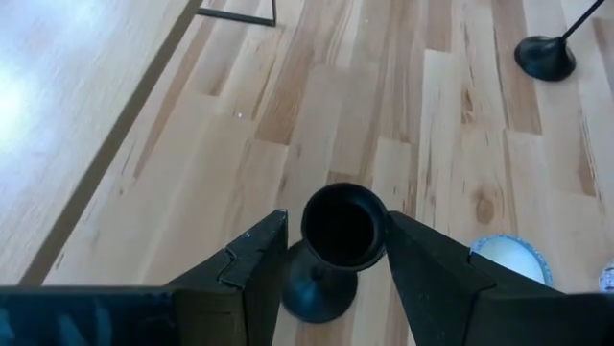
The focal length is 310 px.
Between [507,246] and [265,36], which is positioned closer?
[507,246]

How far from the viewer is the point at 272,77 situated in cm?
36.0

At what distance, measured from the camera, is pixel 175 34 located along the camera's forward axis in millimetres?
190

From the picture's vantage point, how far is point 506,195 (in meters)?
0.304

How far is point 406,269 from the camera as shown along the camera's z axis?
0.088m

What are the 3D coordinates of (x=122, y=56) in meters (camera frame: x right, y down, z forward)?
(-0.106, -0.068, 0.175)

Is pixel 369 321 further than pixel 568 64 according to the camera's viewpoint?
No

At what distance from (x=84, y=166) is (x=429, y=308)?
15.6 centimetres

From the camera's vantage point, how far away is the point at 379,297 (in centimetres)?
26.0

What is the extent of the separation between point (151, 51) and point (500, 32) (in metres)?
0.428

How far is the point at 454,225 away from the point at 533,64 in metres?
0.237

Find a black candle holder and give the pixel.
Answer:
(338,229)

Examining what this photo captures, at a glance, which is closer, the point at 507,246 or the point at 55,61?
the point at 55,61

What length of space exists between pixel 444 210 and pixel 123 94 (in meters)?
0.274

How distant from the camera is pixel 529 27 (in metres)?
0.412

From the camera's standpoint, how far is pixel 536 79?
372 mm

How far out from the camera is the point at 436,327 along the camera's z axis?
2.86 inches

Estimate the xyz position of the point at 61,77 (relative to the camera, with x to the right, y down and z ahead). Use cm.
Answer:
(-13.4, -5.3, 16.7)
